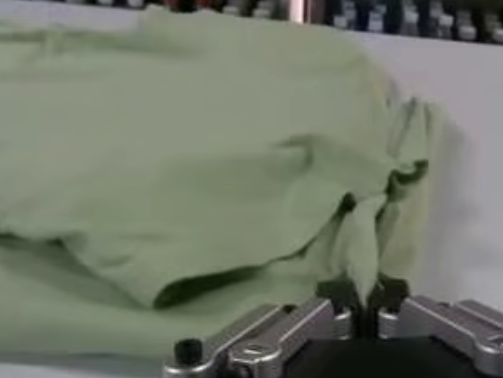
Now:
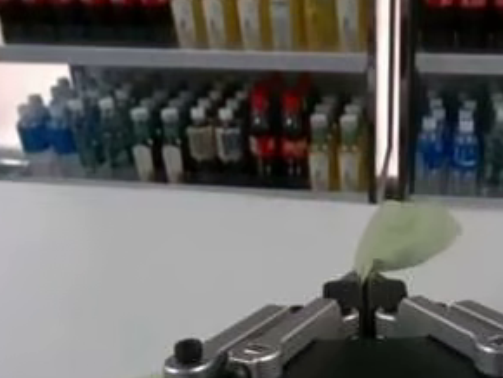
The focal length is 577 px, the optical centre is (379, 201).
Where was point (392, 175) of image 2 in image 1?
hidden
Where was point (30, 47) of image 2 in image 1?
out of view
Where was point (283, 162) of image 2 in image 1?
hidden
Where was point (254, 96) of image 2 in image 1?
out of view
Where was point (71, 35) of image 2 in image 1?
out of view
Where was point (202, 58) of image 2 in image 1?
out of view
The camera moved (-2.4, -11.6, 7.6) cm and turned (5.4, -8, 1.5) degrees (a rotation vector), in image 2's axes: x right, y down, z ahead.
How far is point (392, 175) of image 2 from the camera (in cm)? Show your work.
Same point in image 1: hidden, so can't triangulate
Depth ~ 125.9 cm
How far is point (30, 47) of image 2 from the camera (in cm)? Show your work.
Same point in image 1: out of view, so can't triangulate
Depth ~ 127.9 cm
